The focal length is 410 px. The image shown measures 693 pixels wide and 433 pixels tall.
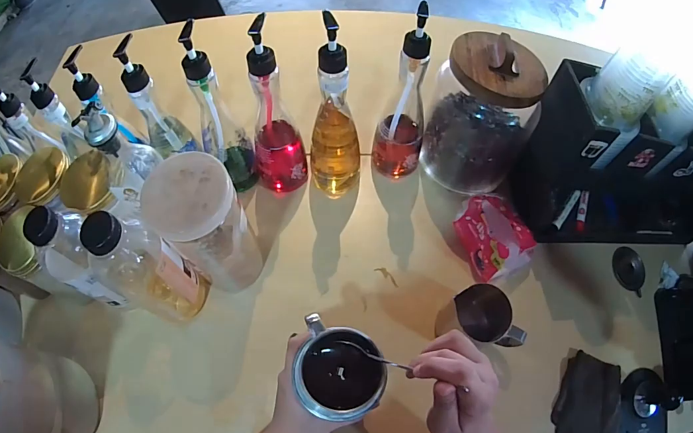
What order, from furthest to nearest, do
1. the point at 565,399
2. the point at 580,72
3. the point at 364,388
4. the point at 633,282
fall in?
the point at 633,282
the point at 565,399
the point at 580,72
the point at 364,388

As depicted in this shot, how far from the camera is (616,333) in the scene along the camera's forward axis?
0.518 m

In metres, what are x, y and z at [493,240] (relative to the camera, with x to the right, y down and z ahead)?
(0.192, 0.027, 0.507)

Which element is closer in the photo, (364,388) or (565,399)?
(364,388)

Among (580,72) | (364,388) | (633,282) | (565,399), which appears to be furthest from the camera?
(633,282)

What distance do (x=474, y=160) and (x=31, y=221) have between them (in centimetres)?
54.4

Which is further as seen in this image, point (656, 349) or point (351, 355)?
point (656, 349)

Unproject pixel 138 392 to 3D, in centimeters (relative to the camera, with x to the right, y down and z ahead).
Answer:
(-28.2, 23.1, 46.0)

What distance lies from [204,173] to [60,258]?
20.7 cm

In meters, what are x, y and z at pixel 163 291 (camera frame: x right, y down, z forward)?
(-0.257, 0.100, 0.523)

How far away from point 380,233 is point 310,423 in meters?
0.295

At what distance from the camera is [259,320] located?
51.8 centimetres

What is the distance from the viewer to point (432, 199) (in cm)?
60.4

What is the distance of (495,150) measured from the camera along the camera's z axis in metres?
0.544

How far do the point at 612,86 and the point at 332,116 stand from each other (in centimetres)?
33.4

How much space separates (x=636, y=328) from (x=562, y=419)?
209 millimetres

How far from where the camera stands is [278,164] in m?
0.543

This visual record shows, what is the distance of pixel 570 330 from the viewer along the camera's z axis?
1.716ft

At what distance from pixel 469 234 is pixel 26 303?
2.342ft

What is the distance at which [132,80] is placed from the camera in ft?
1.275

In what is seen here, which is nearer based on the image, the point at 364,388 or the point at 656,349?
the point at 364,388

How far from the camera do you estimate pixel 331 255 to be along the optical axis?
560mm

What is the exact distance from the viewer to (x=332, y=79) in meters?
0.421
